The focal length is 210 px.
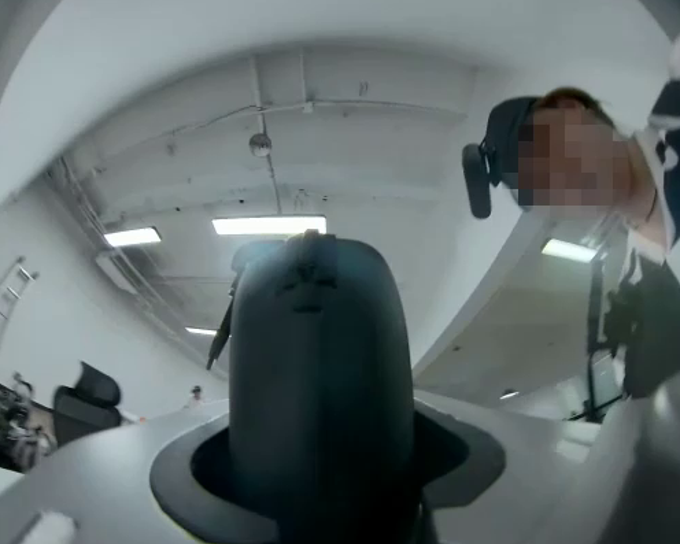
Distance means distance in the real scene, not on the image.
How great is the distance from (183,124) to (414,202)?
8.428 ft

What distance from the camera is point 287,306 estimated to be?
2.82 inches

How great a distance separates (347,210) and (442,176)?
3.662 ft

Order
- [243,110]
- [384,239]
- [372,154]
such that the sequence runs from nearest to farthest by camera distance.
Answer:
[243,110], [372,154], [384,239]

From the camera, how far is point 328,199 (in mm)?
2344

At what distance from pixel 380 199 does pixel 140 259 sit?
4555 millimetres

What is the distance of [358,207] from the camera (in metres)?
2.404

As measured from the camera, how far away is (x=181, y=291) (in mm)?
3843

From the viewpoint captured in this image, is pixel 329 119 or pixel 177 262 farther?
pixel 177 262

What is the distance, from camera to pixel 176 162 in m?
1.954

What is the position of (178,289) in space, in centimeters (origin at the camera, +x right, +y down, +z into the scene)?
(-353.8, 32.2, 383.0)

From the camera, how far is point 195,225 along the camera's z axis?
105.31 inches

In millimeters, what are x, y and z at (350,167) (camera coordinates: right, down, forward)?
(111, -1085, 2059)

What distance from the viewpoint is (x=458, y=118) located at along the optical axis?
1.592 m

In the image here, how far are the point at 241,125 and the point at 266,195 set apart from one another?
82.4cm

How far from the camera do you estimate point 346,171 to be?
6.865 ft

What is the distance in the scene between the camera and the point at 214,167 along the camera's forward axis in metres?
2.054

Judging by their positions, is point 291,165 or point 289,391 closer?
point 289,391

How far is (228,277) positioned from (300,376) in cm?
398.3

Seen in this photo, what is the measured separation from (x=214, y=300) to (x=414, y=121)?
15.133 ft

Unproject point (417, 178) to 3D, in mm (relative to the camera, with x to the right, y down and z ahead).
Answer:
(823, -1005, 2080)

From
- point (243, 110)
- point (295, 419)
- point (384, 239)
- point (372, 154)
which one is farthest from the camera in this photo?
point (384, 239)

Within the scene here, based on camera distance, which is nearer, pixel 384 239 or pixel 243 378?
pixel 243 378
